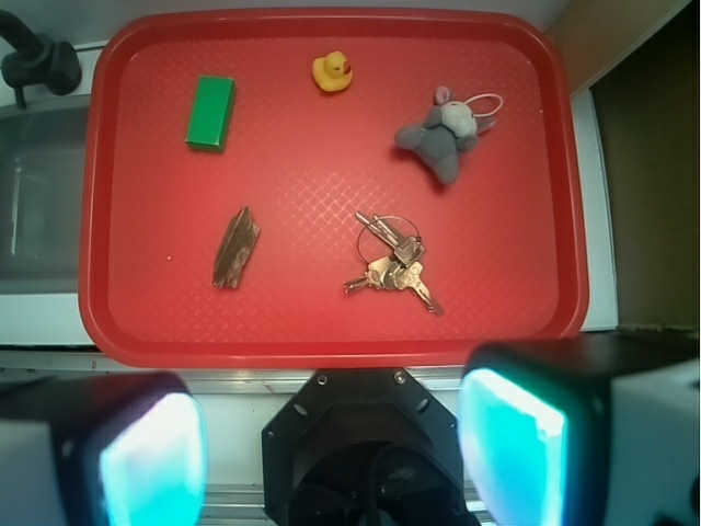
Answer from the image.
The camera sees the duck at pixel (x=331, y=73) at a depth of 30 cm.
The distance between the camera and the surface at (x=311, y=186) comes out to 30 cm.
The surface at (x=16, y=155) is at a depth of 31 cm.
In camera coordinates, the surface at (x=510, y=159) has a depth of 31 cm.
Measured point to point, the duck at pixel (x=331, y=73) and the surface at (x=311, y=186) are 10 cm apart.
